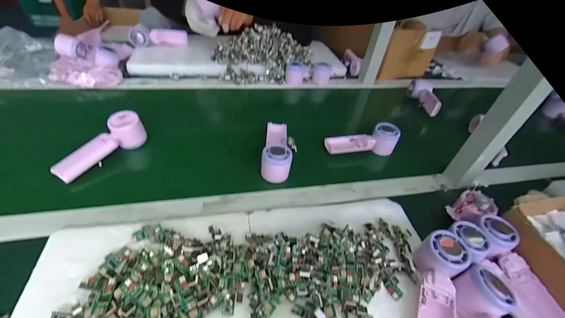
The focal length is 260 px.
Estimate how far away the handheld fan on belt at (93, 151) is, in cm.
48.5
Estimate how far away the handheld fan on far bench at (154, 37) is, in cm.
83.8
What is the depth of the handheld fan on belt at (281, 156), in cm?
53.9
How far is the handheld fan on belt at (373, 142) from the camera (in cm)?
57.8
